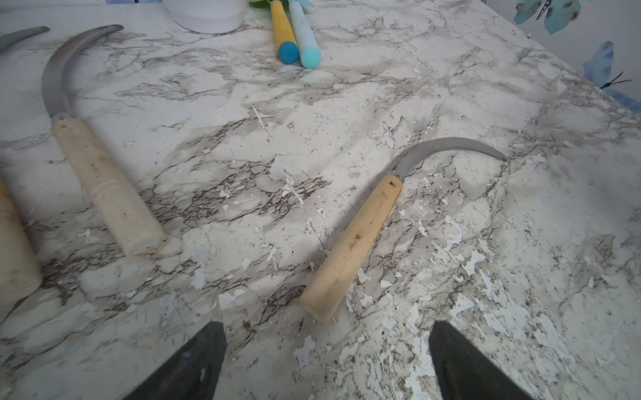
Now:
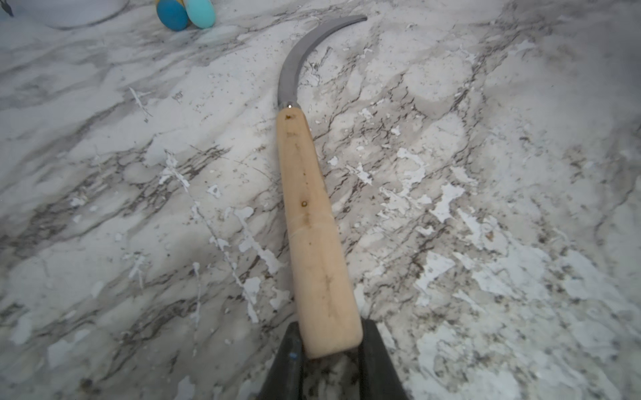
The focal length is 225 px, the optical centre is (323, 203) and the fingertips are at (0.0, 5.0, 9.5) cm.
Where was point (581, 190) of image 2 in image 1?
[556, 277]
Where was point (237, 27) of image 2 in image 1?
[332, 75]
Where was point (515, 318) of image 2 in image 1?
[505, 347]
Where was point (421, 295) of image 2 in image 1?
[452, 319]
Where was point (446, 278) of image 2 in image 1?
[468, 313]
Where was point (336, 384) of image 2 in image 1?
[400, 361]
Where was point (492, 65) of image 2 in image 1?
[515, 168]
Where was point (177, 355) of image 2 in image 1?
[303, 320]
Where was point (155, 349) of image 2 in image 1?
[288, 313]
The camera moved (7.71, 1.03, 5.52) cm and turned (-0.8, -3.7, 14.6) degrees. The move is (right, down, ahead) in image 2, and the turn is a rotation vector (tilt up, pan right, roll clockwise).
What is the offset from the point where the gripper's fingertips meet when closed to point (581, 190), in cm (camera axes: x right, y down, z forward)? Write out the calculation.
Match in image 1: (556, 277)
Lens distortion: small, but non-square pixels can throw off triangulation
Depth ≈ 13.0 cm
Right of the camera = (x - centre x) × depth / focal length = (581 - 323) × 13.0 / 225 = 14.9 cm
Down from the camera = (y - centre y) × depth / focal length = (190 - 203) × 13.0 / 225 = -0.8 cm
Offset = (right, down, depth) - fingertips = (14.9, -0.8, 13.0) - (0.0, 5.0, 9.5) = (14.9, -5.8, 3.5) cm
Between the fingers? no
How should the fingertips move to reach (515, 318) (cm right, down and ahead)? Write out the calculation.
Match in image 1: (505, 347)
Lens distortion: small, but non-square pixels can throw off triangulation
Depth ≈ 10.0 cm
Right of the camera ≈ 8.5 cm
Down from the camera ≈ 4.8 cm
Offset = (right, down, depth) - fingertips = (8.5, 4.8, 10.0) - (0.0, 5.0, 9.5) = (8.5, -0.2, 0.5) cm
Between the fingers? no
